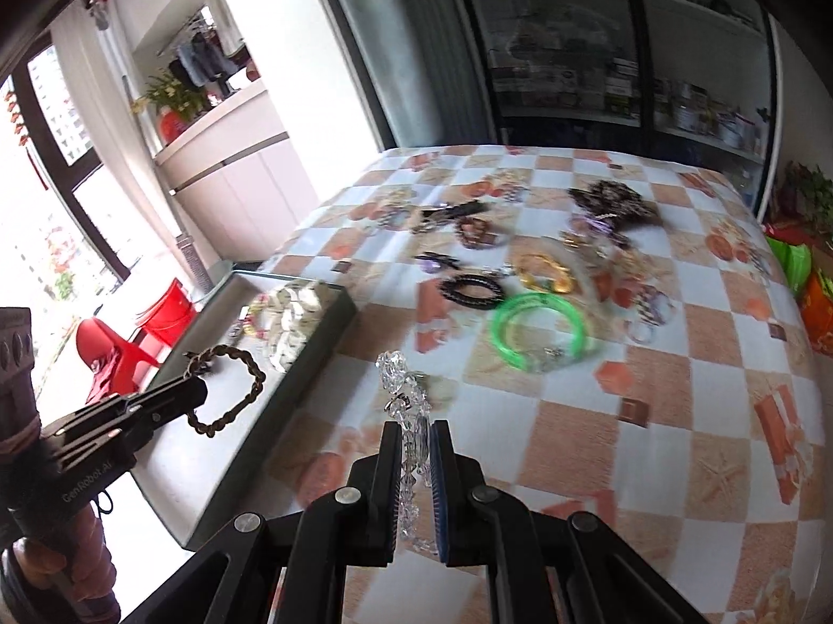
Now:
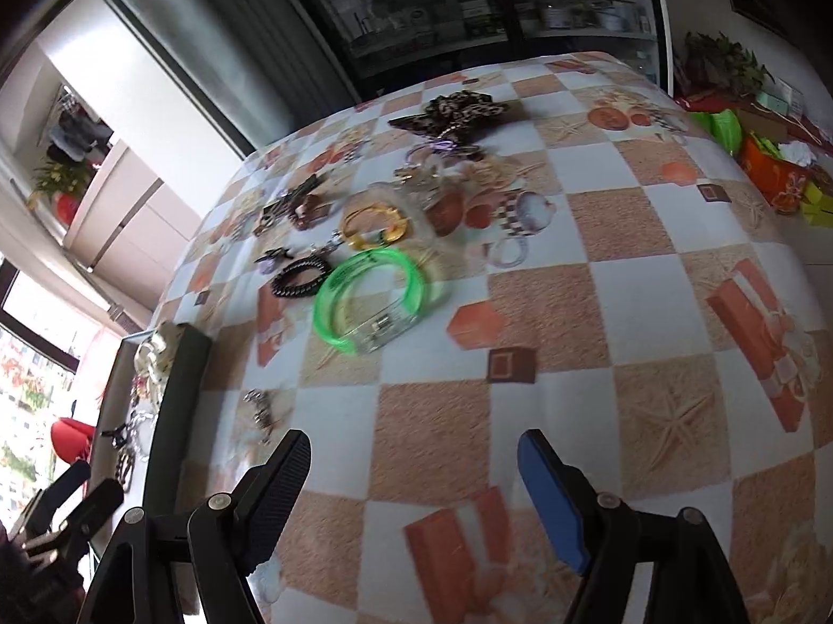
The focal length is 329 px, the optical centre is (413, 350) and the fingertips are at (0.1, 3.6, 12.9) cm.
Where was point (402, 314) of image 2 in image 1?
[567, 353]
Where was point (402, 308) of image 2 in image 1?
[568, 349]
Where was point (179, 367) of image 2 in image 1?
[324, 324]
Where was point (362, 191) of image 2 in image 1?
[527, 236]
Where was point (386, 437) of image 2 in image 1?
[539, 440]
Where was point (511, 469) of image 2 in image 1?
[624, 481]
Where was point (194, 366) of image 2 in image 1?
[335, 328]
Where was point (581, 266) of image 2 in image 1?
[684, 358]
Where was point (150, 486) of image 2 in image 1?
[258, 424]
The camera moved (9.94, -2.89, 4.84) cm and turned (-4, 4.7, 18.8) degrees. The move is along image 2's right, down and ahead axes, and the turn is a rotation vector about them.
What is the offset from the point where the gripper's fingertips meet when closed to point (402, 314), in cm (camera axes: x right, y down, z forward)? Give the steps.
Match in image 1: (567, 353)
Lens distortion: too large to triangulate
Depth: about 19.8 cm
Right of the camera = (x - centre x) * depth / focal length = (402 - 413) * 19.8 / 329 = -0.7 cm
Down from the camera = (y - centre y) * depth / focal length = (314 - 350) * 19.8 / 329 = -2.2 cm
From the fingertips = (right, down, depth) - fingertips = (-0.7, -2.2, 19.8) - (0.1, 3.6, 12.9) = (-0.8, -5.8, 6.9) cm
Would closing now pinch that exact spot? no
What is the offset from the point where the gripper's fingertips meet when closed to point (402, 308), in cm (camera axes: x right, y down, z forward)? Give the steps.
Match in image 1: (568, 349)
Lens distortion: too large to triangulate
Depth: about 19.7 cm
Right of the camera = (x - centre x) * depth / focal length = (402 - 413) * 19.7 / 329 = -0.7 cm
Down from the camera = (y - centre y) * depth / focal length = (308 - 350) * 19.7 / 329 = -2.5 cm
From the fingertips = (right, down, depth) - fingertips = (-0.7, -2.5, 19.7) - (0.1, 3.6, 12.9) = (-0.8, -6.1, 6.8) cm
Would closing now pinch that exact spot? no
